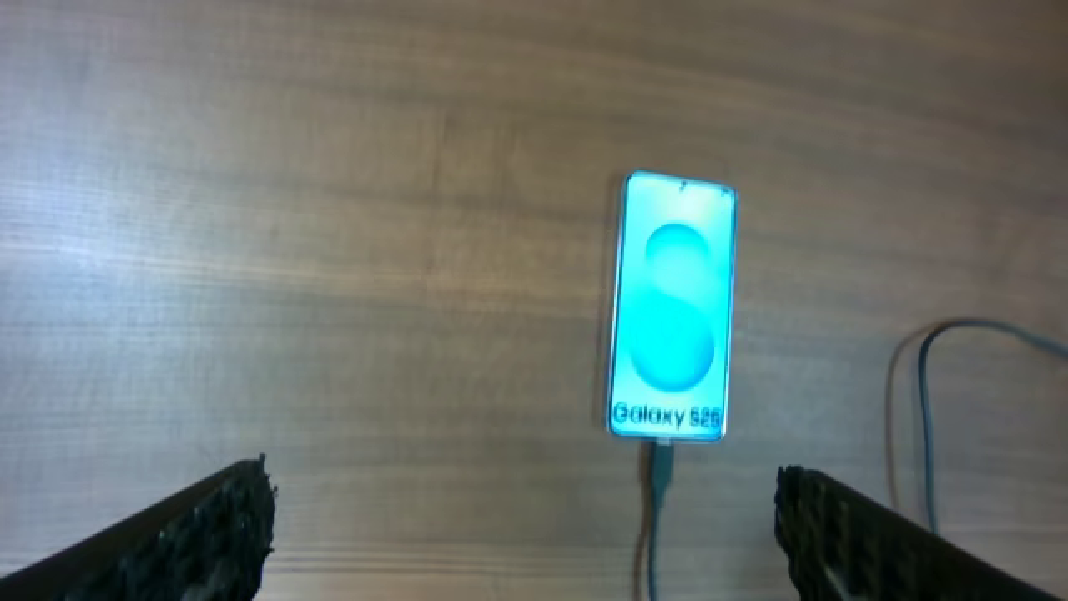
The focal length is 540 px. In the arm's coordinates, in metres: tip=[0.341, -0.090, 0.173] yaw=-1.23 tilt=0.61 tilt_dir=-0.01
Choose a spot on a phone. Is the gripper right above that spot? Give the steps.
Phone: pixel (670, 344)
Spot straight below the gripper: (447, 406)
Offset right in the image ~ 0.120 m
Offset up in the image ~ 0.034 m
Image right, in the arm's axes = (cos(yaw), sin(yaw)) = (cos(-1.23), sin(-1.23)) = (0.334, -0.942)
Image up, in the arm's axes = (-sin(yaw), cos(yaw)) = (0.942, 0.334)
Move = offset right * image right + offset up * image up = 0.120 * (0.334, -0.942) + 0.034 * (0.942, 0.334) = (0.072, -0.102) m
Target = tip + move = (0.341, -0.090) + (0.072, -0.102) = (0.413, -0.192) m
Distance to move = sqrt(0.072**2 + (-0.102)**2) = 0.125 m
Lined up (within 0.02 m)? 0.125 >= 0.02, so no
